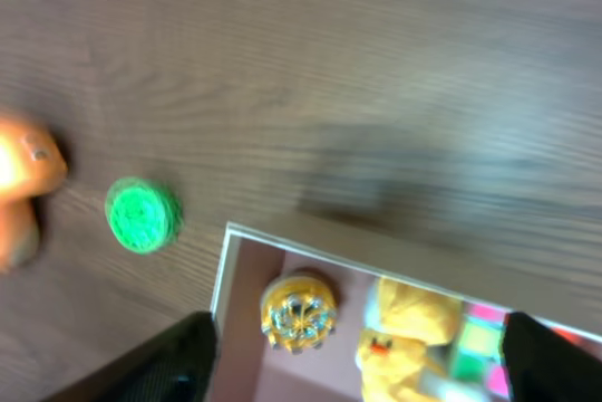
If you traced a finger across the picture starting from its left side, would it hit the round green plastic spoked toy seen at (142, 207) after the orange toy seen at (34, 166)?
yes
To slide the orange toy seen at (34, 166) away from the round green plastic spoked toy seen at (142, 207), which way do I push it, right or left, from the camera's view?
left
